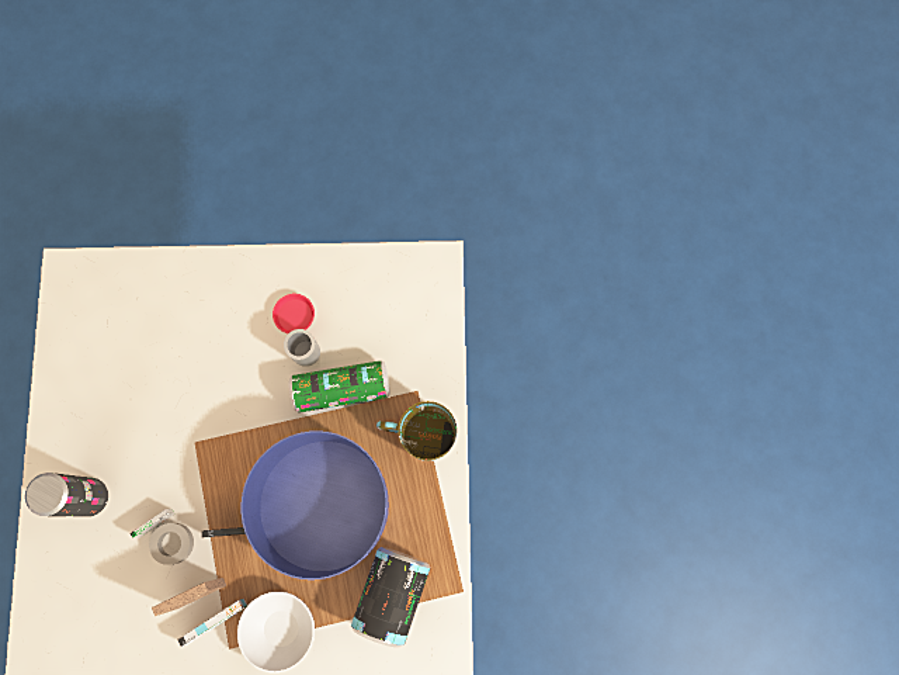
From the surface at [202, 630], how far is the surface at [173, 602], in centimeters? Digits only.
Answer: 7.4
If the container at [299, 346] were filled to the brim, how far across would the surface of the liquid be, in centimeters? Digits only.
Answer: 3.4
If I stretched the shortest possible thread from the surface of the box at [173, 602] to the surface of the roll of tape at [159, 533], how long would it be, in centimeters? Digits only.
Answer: 4.3
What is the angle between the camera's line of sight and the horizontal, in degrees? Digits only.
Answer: 78
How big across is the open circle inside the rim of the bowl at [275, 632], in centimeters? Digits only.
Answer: 9.6
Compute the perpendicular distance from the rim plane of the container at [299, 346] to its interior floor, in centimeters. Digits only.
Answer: 5.3
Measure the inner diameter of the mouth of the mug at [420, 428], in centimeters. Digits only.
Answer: 7.6
